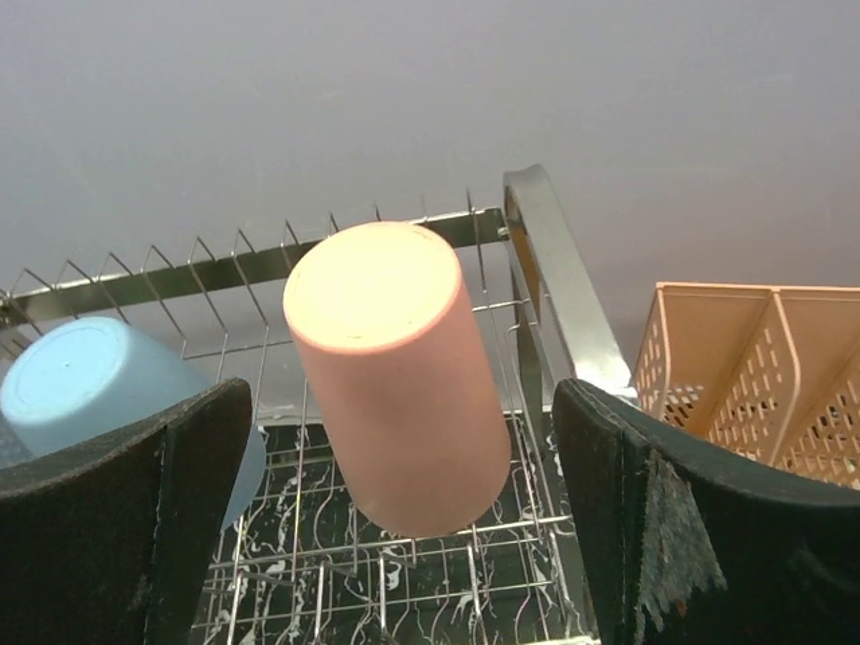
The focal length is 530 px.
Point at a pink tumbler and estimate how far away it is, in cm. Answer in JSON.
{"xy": [378, 308], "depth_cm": 16.9}
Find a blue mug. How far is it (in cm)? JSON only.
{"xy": [94, 376], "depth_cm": 20.0}
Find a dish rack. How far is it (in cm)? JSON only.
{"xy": [479, 578], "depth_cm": 54.5}
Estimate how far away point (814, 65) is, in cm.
36.3
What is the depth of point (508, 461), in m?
0.26
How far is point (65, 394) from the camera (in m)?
0.20
